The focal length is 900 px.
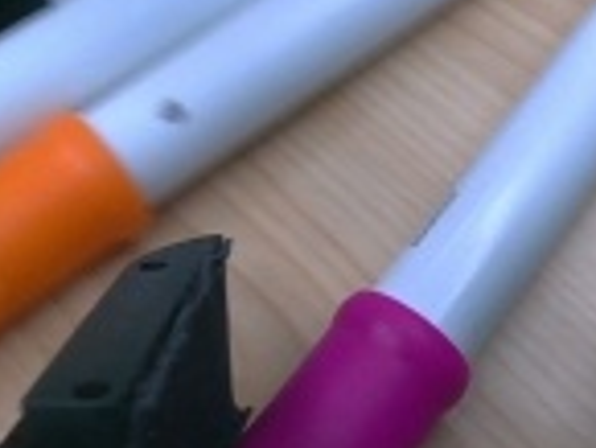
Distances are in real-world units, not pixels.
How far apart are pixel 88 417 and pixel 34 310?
57mm

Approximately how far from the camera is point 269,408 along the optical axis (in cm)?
10.1

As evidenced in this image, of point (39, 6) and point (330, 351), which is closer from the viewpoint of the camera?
point (330, 351)

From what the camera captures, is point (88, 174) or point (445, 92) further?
point (445, 92)

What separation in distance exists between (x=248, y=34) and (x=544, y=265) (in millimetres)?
49

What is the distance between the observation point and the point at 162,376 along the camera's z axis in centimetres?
6.8

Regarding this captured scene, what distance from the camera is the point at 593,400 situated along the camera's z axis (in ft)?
0.354

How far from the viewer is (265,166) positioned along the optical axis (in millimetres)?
124

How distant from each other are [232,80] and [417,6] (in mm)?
28

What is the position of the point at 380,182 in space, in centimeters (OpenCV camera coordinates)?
(1.2, -0.6, 12.2)

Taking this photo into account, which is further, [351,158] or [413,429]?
[351,158]

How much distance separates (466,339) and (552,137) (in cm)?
2.7

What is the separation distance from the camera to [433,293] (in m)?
0.101

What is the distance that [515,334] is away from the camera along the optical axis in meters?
0.112

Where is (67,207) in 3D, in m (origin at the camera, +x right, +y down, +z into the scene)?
(-0.026, -0.002, 0.107)

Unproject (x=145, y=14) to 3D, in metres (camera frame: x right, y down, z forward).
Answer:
(-0.019, -0.027, 0.120)

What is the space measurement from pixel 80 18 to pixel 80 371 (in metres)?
0.064

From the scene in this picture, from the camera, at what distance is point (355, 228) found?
0.120 m

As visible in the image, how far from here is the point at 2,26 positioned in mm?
123

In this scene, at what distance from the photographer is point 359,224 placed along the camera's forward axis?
120 millimetres

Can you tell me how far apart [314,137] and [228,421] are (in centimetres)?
4.9
